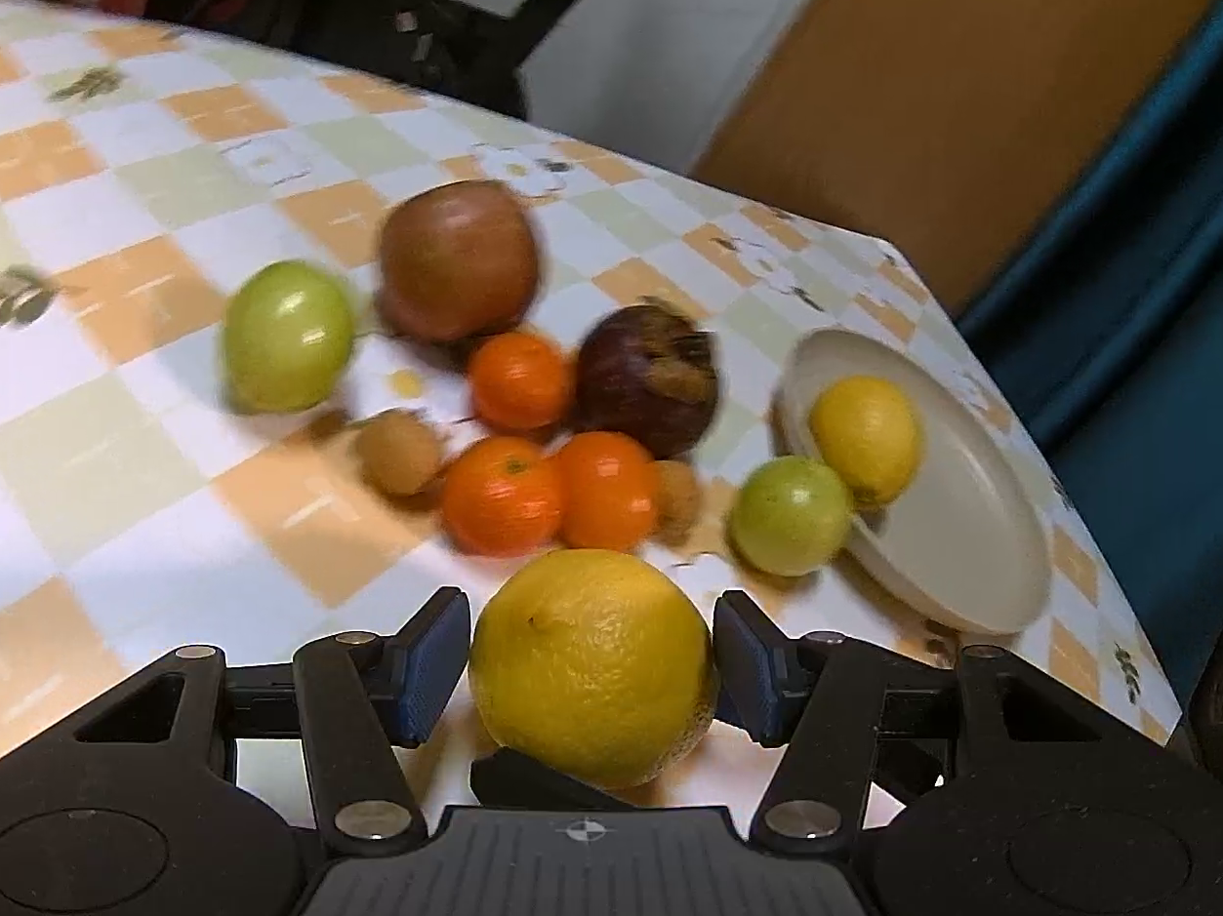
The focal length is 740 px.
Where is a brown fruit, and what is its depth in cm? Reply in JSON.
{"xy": [458, 250], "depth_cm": 23.2}
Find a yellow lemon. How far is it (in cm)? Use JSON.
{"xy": [865, 426], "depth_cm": 28.6}
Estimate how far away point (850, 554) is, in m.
0.282
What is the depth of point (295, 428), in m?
0.212
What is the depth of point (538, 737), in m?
0.133
